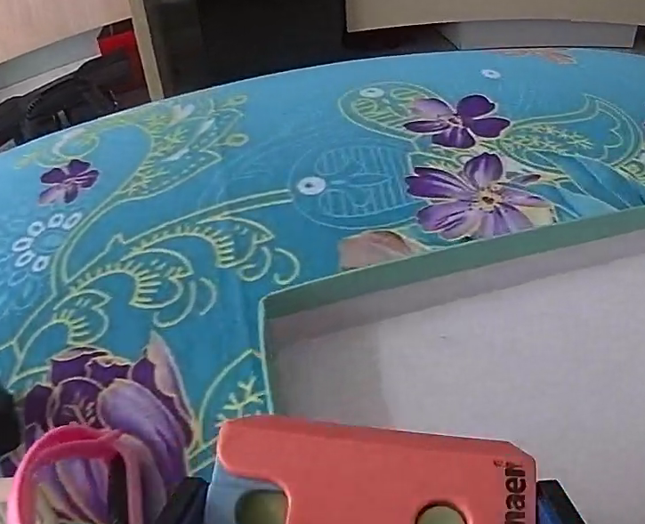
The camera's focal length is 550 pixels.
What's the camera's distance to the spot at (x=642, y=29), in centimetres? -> 148.5 centimetres
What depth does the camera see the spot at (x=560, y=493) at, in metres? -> 0.099 metres
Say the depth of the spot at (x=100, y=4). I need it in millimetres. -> 1189 millimetres
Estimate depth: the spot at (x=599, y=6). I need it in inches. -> 51.6 inches
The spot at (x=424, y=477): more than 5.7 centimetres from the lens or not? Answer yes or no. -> Yes
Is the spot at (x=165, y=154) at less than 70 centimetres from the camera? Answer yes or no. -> Yes
